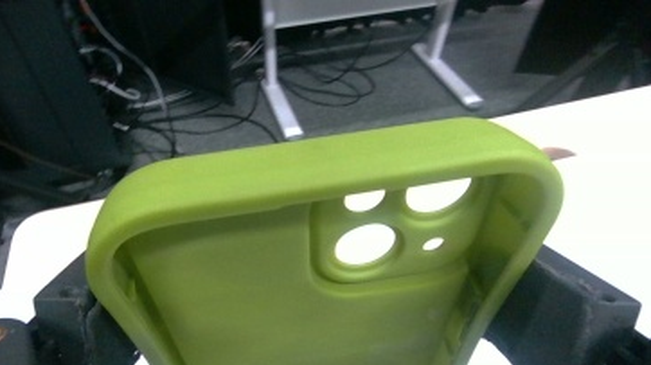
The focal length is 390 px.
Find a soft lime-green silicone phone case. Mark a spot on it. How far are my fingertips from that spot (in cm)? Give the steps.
Where the fingertips would meet: at (310, 241), depth ≈ 11.4 cm
Soft lime-green silicone phone case: at (319, 297), depth ≈ 8.3 cm
Ahead = object depth − fingertip depth = 8.3 − 11.4 = -3.1 cm
Right of the fingertips ≈ -0.1 cm
Down from the fingertips ≈ 1.0 cm
Straight-line distance = √(ahead² + right² + down²) = √((-3.1)² + (-0.1)² + 1.0²) = 3.3 cm
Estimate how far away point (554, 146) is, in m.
0.42
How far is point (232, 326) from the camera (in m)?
0.08
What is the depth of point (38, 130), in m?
1.13
